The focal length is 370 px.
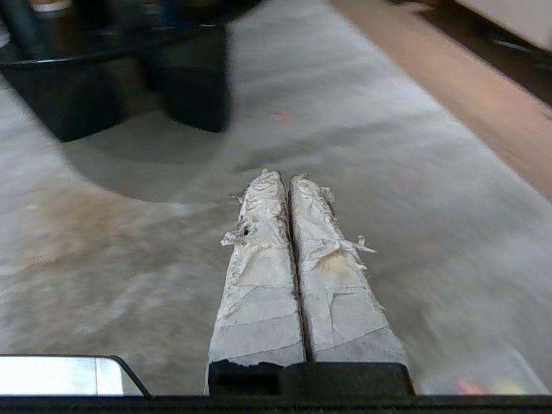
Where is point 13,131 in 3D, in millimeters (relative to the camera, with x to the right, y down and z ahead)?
(-883, -254, 1181)

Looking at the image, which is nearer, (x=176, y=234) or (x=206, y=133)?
(x=176, y=234)

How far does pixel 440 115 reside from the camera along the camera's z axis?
1.188 meters

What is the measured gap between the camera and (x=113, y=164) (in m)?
1.049

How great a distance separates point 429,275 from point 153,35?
0.739 meters

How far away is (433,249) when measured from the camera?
85.0cm

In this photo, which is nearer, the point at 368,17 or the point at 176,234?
the point at 176,234

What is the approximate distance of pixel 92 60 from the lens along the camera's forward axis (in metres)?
0.639

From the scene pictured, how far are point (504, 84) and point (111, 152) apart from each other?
1312mm

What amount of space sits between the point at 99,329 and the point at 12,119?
0.932 m

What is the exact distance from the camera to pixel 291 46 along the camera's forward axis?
151.2 centimetres

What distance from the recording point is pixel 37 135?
1159 mm

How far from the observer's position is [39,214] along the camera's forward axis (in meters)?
0.931

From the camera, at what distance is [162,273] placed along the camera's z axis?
81.6 centimetres

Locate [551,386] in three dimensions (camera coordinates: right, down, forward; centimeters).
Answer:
(48.1, 31.5, 67.0)

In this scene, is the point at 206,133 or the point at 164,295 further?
the point at 206,133

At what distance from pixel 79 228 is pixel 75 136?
402 millimetres

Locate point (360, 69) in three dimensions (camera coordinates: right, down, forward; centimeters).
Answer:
(31.0, -51.1, 139.1)

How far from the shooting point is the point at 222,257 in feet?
2.737

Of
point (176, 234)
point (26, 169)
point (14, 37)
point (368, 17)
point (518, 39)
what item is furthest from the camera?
point (368, 17)

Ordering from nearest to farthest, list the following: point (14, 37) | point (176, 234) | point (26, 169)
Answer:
point (14, 37) < point (176, 234) < point (26, 169)

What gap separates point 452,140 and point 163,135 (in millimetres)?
868

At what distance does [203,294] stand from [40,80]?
0.743 meters
